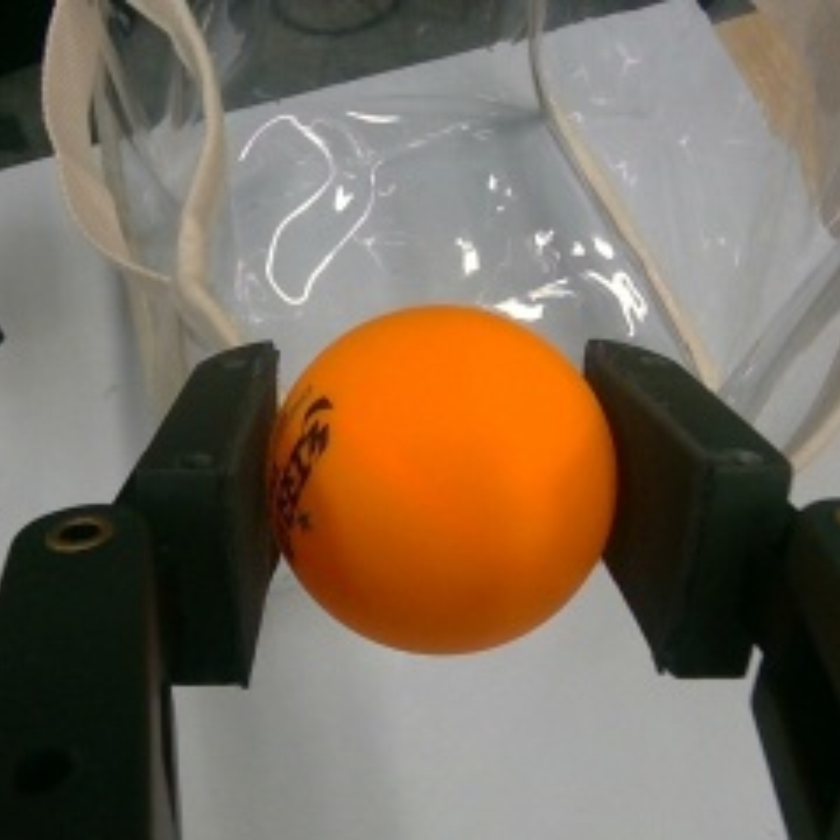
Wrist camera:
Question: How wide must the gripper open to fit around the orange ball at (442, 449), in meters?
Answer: around 0.041 meters

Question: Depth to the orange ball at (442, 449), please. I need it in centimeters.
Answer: around 8.4 centimeters

